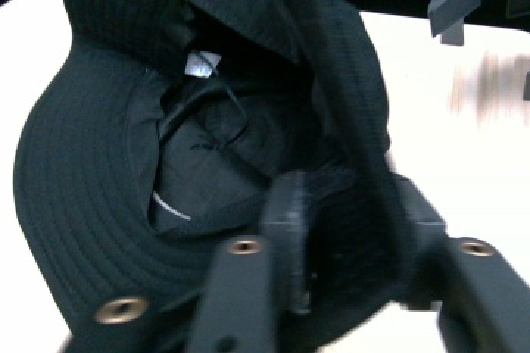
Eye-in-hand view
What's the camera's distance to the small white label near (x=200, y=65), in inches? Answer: 10.1 in
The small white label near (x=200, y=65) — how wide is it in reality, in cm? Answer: 2.3 cm
